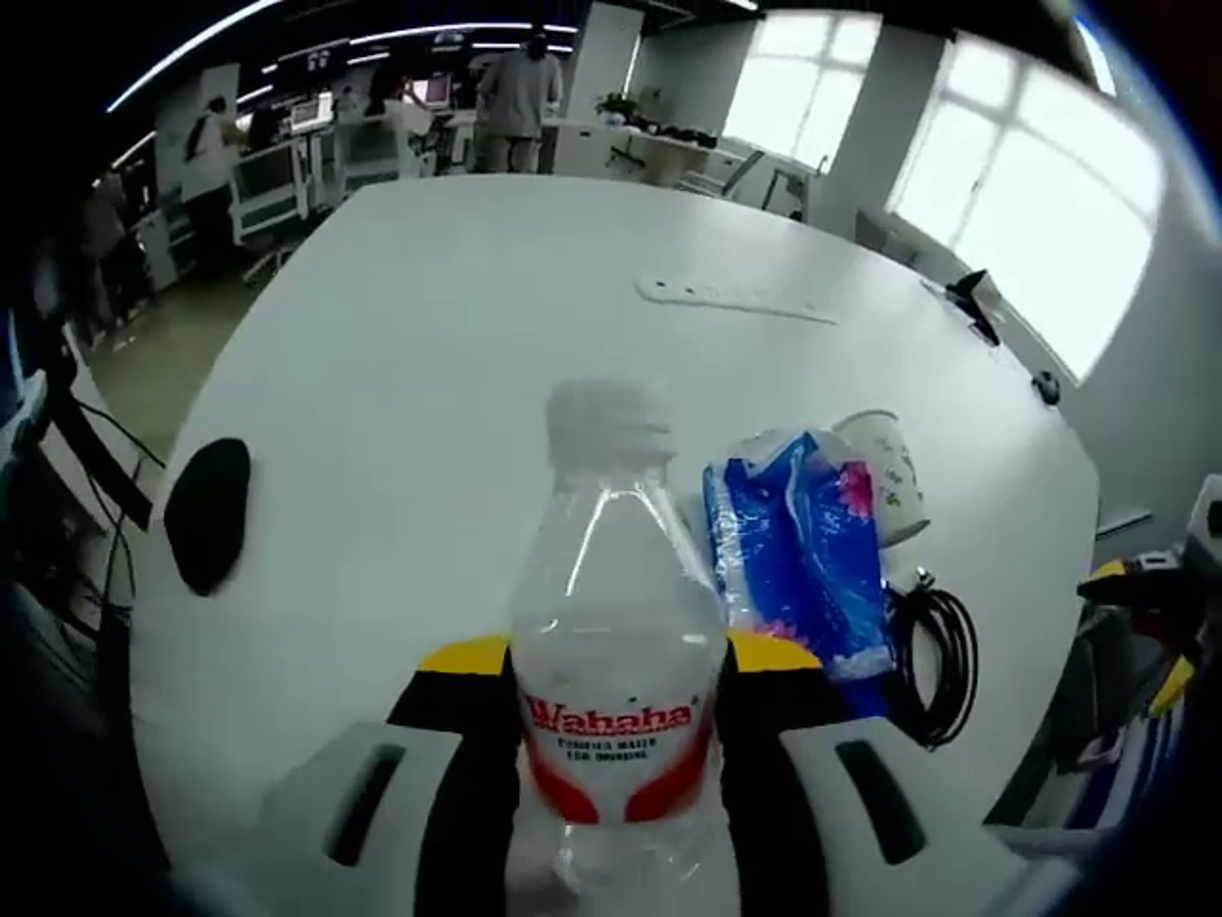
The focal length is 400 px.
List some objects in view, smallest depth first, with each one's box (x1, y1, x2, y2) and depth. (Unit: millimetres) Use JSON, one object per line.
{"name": "blue tissue pack", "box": [703, 432, 895, 714], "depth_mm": 192}
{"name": "white paper cup", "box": [832, 409, 930, 548], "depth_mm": 205}
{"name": "white power strip", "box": [636, 277, 838, 325], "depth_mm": 422}

